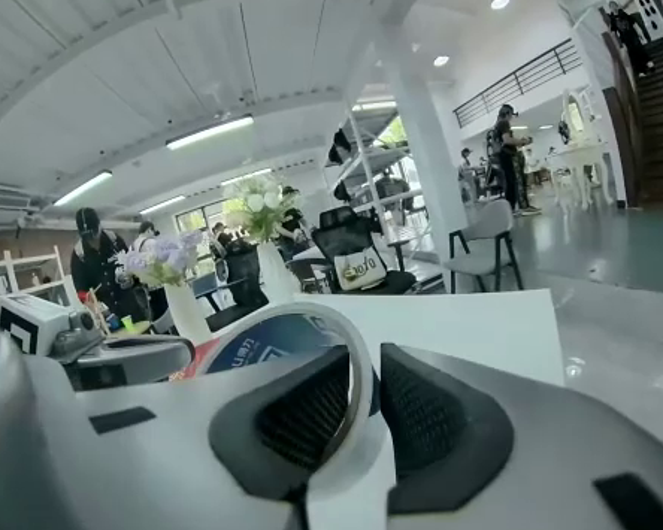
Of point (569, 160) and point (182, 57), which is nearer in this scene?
point (182, 57)

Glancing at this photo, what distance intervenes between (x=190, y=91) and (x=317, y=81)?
1587mm

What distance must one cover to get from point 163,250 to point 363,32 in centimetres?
264.1

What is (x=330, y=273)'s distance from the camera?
175.2 cm

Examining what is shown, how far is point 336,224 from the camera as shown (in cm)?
191.2

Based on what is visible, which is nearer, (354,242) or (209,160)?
(354,242)

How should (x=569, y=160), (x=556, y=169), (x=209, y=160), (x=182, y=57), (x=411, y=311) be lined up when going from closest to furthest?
(x=411, y=311), (x=182, y=57), (x=569, y=160), (x=556, y=169), (x=209, y=160)

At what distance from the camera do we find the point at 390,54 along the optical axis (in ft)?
4.537

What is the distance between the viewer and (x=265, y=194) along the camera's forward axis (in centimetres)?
51.7

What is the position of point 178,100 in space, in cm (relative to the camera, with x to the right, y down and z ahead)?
(-185.7, -180.8, 199.0)

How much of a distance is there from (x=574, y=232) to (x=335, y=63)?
3.226 m

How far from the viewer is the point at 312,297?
2.429 ft

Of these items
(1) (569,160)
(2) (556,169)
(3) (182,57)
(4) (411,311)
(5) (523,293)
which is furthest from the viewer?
(2) (556,169)

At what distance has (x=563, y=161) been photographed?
1.728 meters

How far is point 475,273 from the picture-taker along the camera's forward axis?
3.926ft

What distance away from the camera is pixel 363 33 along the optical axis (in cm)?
157.0

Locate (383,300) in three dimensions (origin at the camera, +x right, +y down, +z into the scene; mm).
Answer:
(125, 90, 544)

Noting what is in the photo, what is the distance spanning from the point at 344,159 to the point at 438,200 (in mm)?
1219

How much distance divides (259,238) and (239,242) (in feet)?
5.841

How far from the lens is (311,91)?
2.640 meters

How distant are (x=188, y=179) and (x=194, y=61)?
9.983 ft

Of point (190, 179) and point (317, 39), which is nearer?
point (317, 39)

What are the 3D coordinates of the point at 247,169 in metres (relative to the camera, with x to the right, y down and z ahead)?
(-1.753, -1.883, 4.236)
